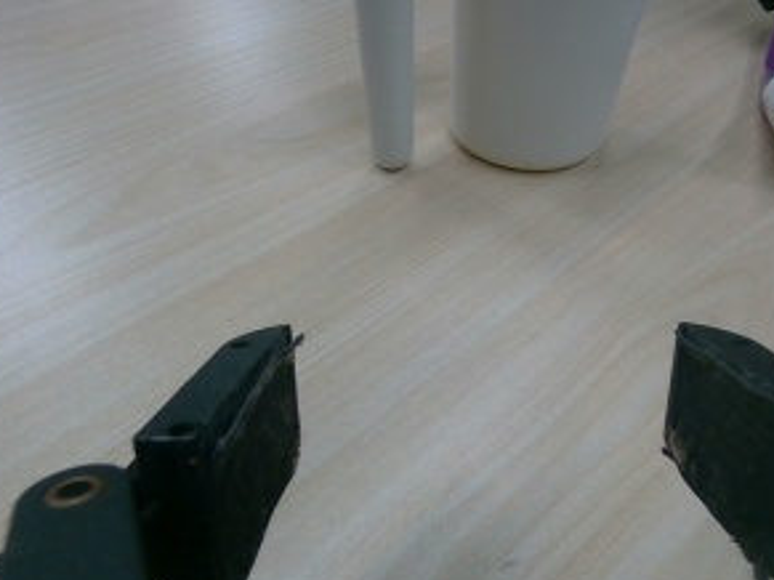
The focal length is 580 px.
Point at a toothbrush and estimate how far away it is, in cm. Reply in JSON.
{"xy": [387, 81], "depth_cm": 20.9}
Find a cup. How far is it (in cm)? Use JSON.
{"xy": [541, 73], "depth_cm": 21.2}
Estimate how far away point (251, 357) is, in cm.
8.5
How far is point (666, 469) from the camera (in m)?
0.153
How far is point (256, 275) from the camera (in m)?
0.198
